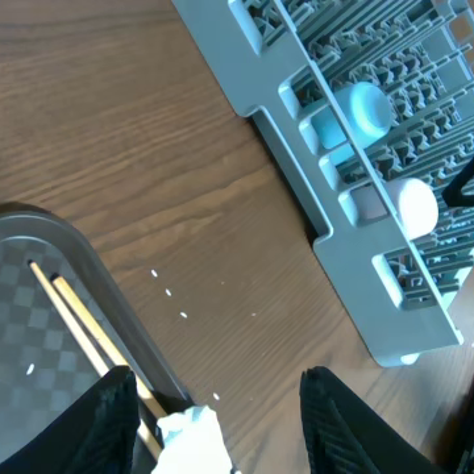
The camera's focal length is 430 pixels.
- distance, fingertips to the light-blue cup at (x=361, y=99): 14.6 in.
